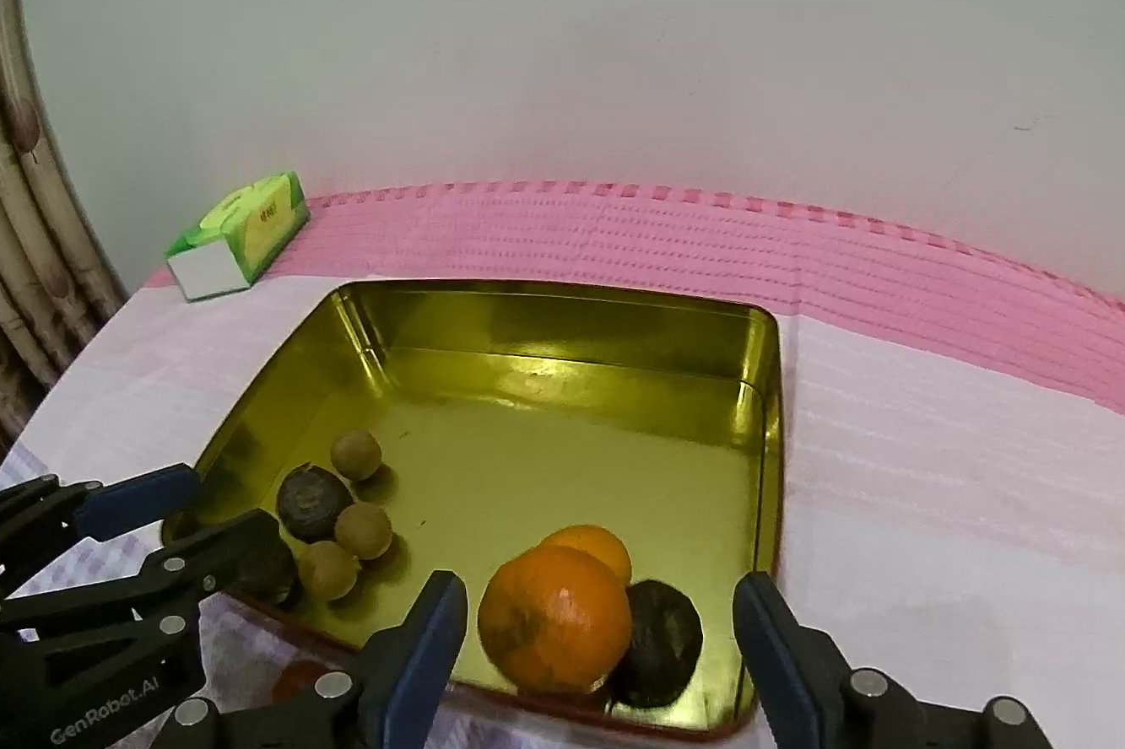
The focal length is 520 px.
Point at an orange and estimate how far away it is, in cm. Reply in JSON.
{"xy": [552, 621], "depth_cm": 12.2}
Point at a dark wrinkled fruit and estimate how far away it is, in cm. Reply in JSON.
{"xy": [655, 670], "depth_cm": 14.2}
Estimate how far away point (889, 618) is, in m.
0.173
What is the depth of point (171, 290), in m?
0.412
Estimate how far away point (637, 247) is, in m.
0.348
